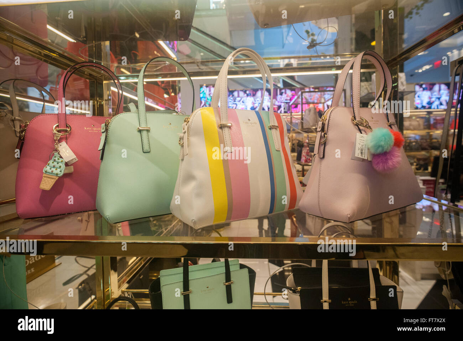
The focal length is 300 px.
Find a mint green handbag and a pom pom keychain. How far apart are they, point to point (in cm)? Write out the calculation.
Mint green handbag: at (139, 158), depth ≈ 68.9 cm
Pom pom keychain: at (384, 149), depth ≈ 61.0 cm
Offset across the image ≈ 52.1 cm
Depth offset = 68.9 - 61.0 = 7.9 cm
Distance = √(offset across the image² + depth offset²) = √(52.1² + 7.9²) = 52.7 cm
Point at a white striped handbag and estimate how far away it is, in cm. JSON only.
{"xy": [234, 160], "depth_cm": 65.5}
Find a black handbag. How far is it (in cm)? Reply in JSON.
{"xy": [342, 288], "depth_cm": 67.5}
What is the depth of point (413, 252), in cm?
53.5
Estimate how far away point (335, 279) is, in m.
0.748
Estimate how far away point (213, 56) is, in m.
0.886
